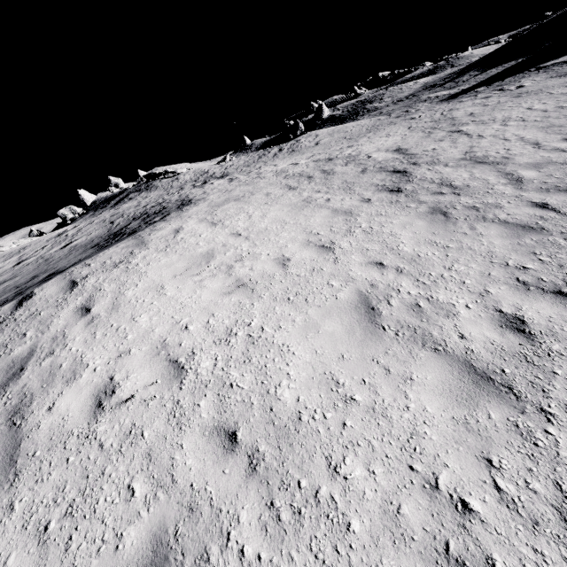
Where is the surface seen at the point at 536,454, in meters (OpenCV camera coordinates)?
(2.45, 1.66, 2.75)

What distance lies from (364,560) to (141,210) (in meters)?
21.4

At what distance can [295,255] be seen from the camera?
6.62 meters

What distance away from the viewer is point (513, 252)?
17.2 ft

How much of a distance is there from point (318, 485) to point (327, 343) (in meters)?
1.83

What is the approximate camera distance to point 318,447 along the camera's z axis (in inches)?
121

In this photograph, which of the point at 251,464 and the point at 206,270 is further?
the point at 206,270

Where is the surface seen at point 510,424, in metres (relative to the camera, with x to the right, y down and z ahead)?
(2.40, 1.49, 2.99)

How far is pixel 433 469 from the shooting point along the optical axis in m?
2.77

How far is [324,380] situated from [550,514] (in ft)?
7.46

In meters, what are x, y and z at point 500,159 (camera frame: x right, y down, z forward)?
(7.05, -4.03, 9.19)

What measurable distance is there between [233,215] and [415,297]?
671 cm

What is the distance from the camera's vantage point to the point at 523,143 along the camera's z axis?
9.80 metres

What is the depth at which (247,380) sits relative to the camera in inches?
154

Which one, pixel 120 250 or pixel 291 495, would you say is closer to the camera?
pixel 291 495

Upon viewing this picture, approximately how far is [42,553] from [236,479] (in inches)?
76.2

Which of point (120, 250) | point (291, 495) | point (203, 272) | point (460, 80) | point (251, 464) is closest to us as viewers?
point (291, 495)

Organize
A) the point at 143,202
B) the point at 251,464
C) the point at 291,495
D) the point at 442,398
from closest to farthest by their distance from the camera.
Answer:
the point at 291,495 < the point at 251,464 < the point at 442,398 < the point at 143,202

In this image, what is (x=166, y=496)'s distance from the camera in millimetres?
2957

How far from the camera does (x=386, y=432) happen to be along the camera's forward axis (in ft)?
10.2

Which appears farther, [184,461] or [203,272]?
[203,272]

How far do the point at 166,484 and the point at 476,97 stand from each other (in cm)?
2710

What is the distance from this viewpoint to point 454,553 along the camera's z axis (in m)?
2.29
